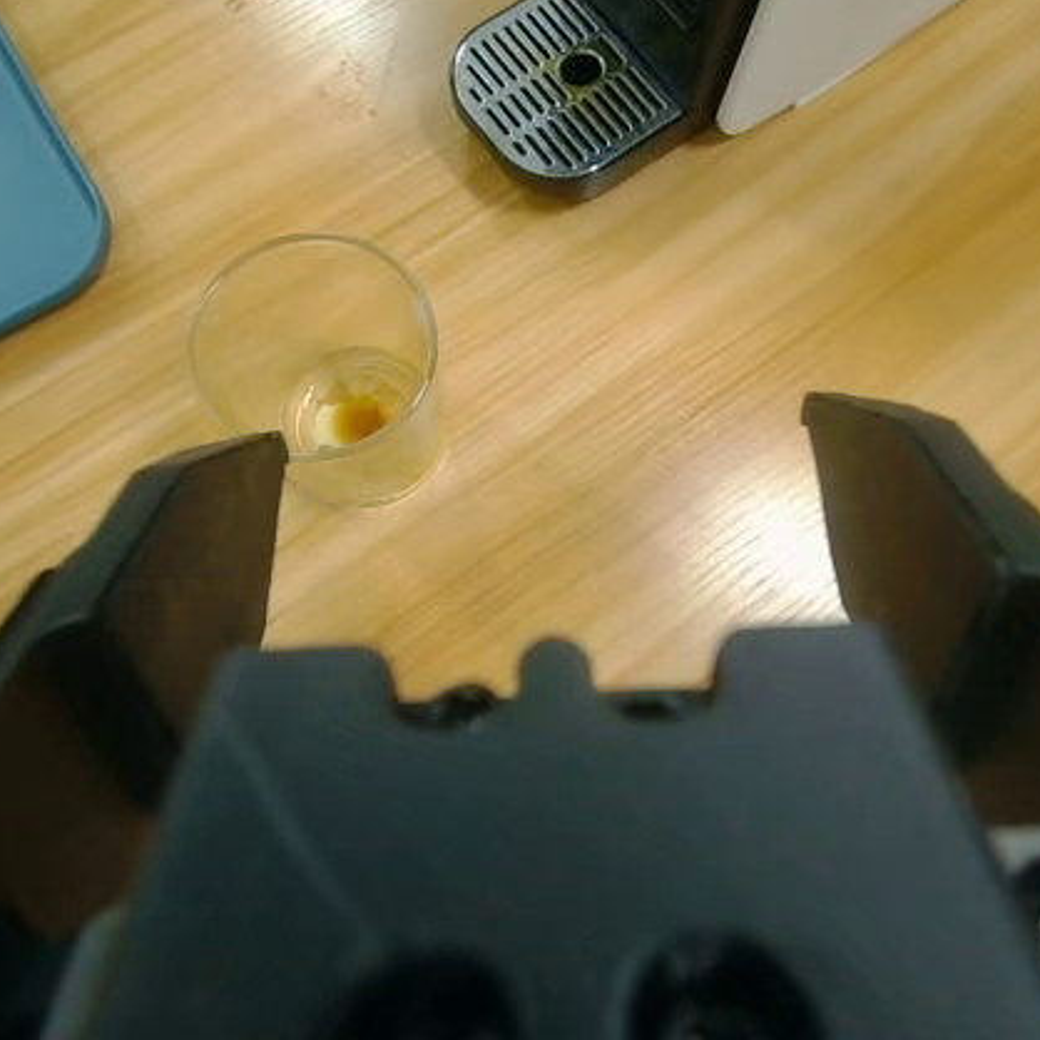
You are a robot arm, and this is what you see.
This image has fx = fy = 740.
Give three numbers, x, y, z, in cm: the position of the perforated metal drip grate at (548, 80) relative to the camera, with axes x forward, y right, z down.
[30.8, 0.6, -17.1]
